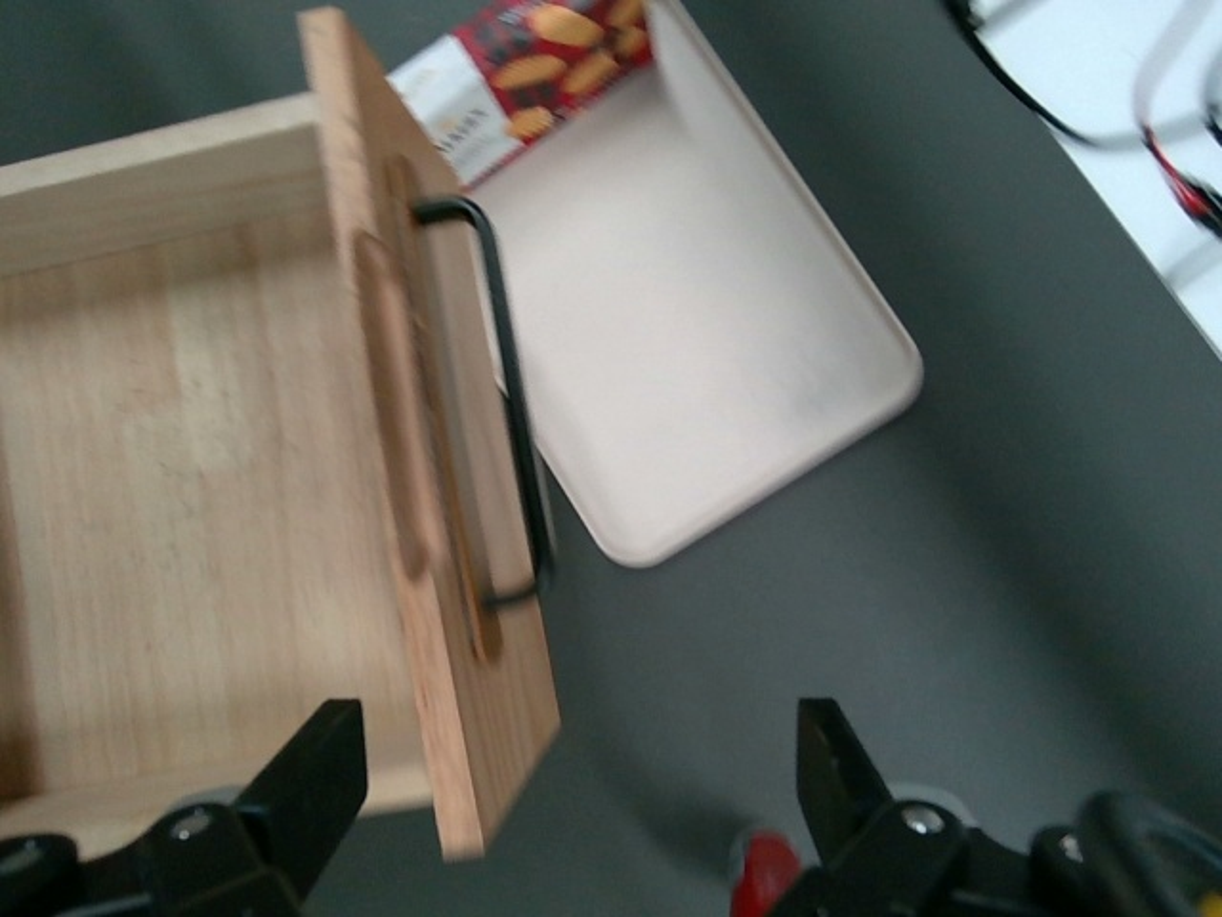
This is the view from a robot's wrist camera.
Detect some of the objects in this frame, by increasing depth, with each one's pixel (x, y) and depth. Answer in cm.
wooden drawer: [256, 451], 35.1 cm
red almond snack package: [512, 73], 47.9 cm
red object: [768, 864], 48.2 cm
red object: [554, 58], 48.7 cm
white plastic tray: [695, 333], 54.5 cm

